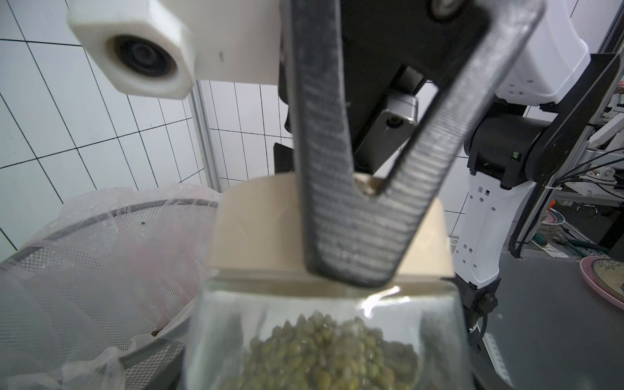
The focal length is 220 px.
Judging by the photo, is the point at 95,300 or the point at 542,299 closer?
the point at 95,300

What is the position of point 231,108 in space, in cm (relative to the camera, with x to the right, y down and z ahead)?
(-27.9, -25.1, 67.0)

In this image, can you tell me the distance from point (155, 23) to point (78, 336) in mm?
376

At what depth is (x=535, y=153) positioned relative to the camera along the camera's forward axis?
247 mm

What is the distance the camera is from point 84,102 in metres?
0.421

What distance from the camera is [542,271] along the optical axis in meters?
0.591

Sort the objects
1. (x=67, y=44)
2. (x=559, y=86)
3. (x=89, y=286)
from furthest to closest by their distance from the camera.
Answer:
(x=67, y=44) → (x=89, y=286) → (x=559, y=86)

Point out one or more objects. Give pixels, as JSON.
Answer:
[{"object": "clear glass jar", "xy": [324, 304]}]

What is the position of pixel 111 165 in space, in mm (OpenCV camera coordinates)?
(-464, -62, 481)

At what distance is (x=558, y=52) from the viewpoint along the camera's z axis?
20.3 cm

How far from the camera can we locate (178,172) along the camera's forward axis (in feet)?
2.158

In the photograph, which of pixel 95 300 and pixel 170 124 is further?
pixel 170 124

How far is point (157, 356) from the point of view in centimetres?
16.2

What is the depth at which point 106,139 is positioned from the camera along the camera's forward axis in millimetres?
464

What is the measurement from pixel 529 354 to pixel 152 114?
3.189 feet

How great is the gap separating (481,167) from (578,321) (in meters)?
0.474

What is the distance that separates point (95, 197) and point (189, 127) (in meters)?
0.459

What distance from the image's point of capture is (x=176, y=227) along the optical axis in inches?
12.71
